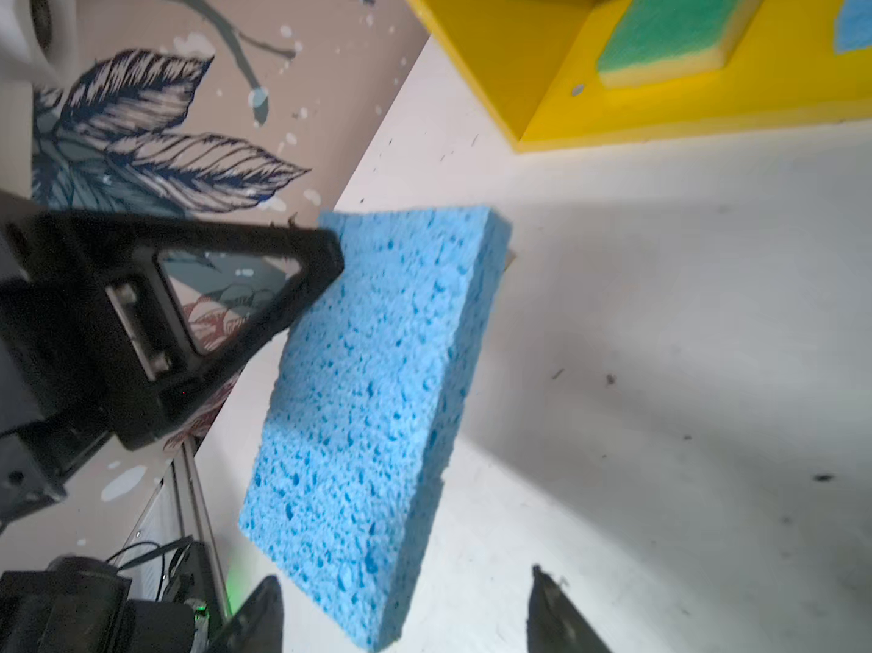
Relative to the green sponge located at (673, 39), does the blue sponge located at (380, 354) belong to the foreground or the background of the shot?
the foreground

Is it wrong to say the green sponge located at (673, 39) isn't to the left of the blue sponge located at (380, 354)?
no

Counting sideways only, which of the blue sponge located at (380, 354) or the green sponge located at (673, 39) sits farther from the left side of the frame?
the green sponge

